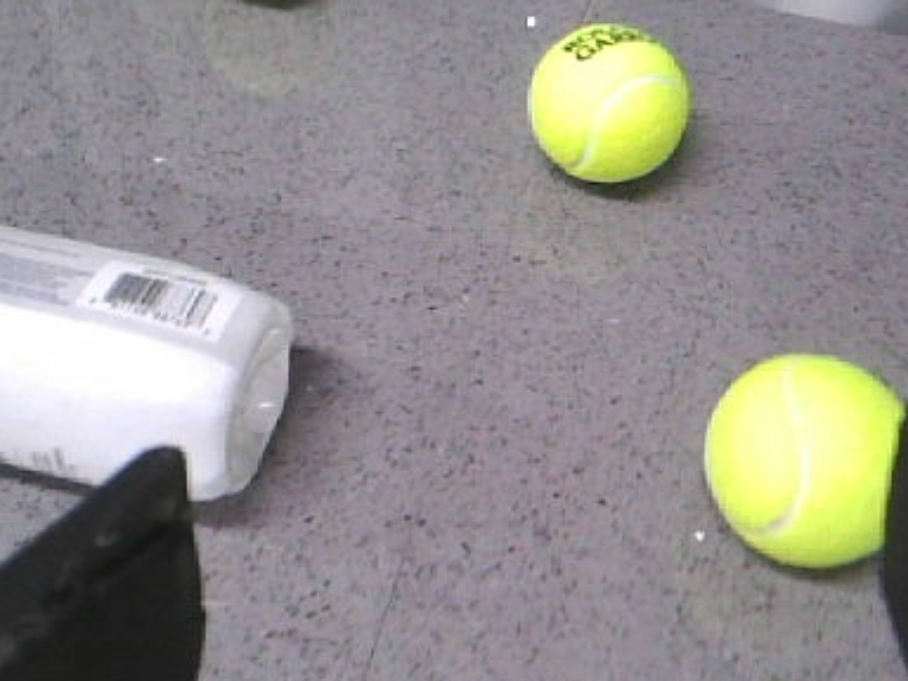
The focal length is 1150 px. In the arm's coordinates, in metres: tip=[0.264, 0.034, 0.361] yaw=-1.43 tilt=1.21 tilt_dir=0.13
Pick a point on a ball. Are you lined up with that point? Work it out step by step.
Ball: at (802, 436)
Spot straight below the gripper: below the picture
Gap right in the picture ≈ 0.084 m
Gap up in the picture ≈ 0.149 m
Picture right, in the arm's axes = (cos(yaw), sin(yaw)) = (cos(-1.43), sin(-1.43)) = (0.140, -0.990)
Picture up, in the arm's axes = (-sin(yaw), cos(yaw)) = (0.990, 0.140)
Move = gap right × picture right + gap up × picture up = 0.084 × (0.140, -0.990) + 0.149 × (0.990, 0.140) = (0.159, -0.062) m
New position = tip + move = (0.264, 0.034) + (0.159, -0.062) = (0.423, -0.028) m
Distance to move = √(0.159² + (-0.062)²) = 0.171 m
Lined up (within 0.02 m)? 0.171 ≥ 0.02, so no
